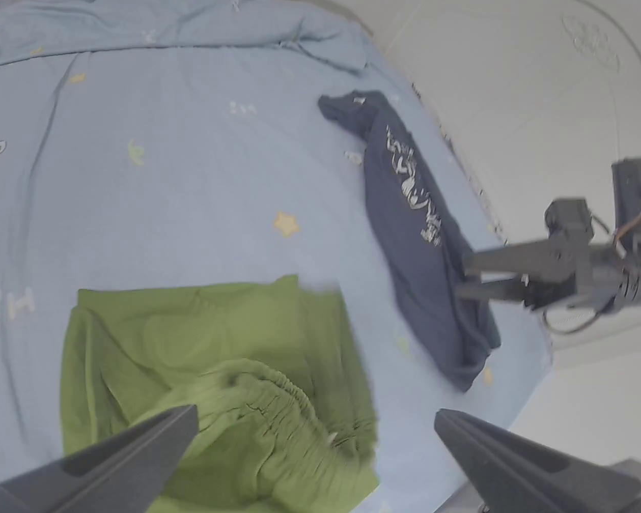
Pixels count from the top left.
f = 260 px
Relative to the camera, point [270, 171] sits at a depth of 38.4 centimeters.
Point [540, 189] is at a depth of 59.1 centimeters.
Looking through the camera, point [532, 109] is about 56.8 centimeters away.
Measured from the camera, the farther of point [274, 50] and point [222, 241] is point [274, 50].
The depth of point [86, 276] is 21.2 centimeters.
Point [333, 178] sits 44.1 centimeters from the camera.
